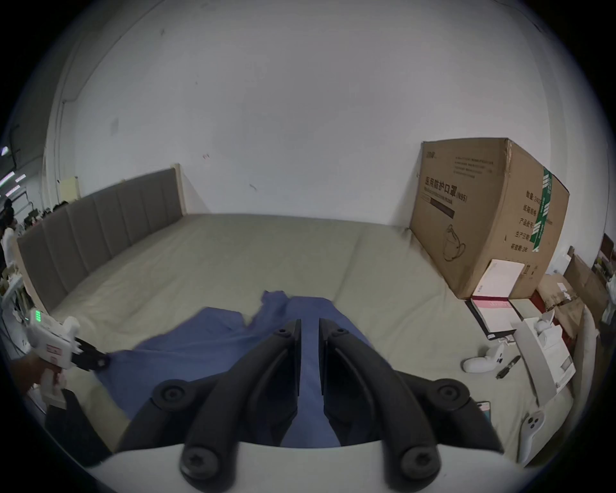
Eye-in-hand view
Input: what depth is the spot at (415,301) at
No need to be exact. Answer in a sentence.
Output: The range from the camera to the spot at (415,301) is 44 cm.
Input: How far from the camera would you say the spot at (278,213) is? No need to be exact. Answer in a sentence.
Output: The distance from the camera to the spot at (278,213) comes out to 105 cm.
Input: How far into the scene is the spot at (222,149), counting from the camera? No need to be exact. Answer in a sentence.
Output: The camera sees the spot at (222,149) at a depth of 91 cm.
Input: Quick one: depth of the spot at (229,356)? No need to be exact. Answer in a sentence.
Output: The estimated depth of the spot at (229,356) from the camera is 29 cm.
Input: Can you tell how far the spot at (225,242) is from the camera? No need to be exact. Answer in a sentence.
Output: The camera is separated from the spot at (225,242) by 73 cm.
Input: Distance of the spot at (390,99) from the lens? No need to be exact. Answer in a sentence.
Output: The estimated depth of the spot at (390,99) from the camera is 65 cm.
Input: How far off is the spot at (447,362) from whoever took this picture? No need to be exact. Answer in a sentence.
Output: The scene depth at the spot at (447,362) is 26 cm.
